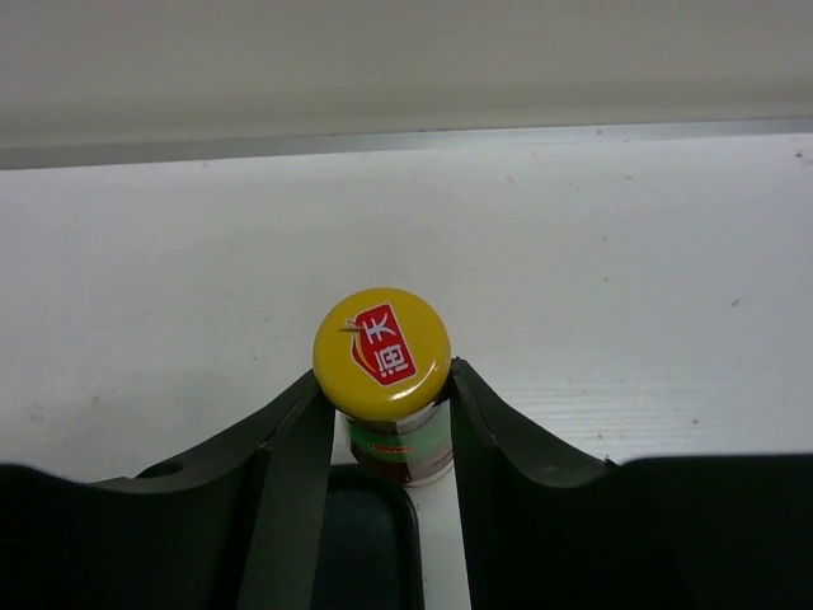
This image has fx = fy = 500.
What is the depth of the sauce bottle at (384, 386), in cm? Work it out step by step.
Actual span ≈ 2.9 cm
Edge pixels: (322, 388), (444, 386)
Span in pixels = √((444 − 322)² + (388 − 386)²) = 122 px
Depth = focal length × actual span / span in pixels = 500 × 2.9 / 122 = 11.9 cm
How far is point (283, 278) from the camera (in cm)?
37.0
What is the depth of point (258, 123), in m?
0.429
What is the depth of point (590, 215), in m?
0.372
